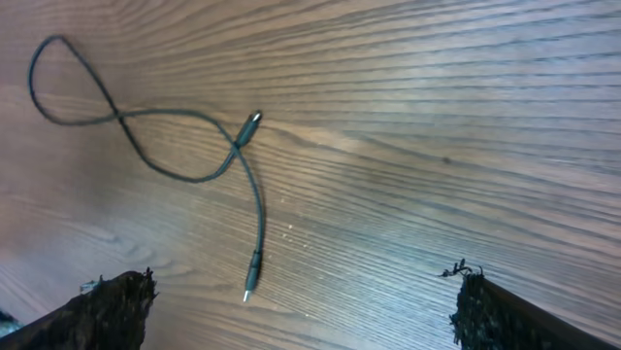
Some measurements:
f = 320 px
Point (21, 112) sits 43.7cm from the camera.
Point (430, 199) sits 20.9cm from the camera.
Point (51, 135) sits 41.1cm from the camera.
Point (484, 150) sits 19.0cm from the camera.
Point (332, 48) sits 22.1cm from the camera.
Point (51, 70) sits 38.5cm from the camera.
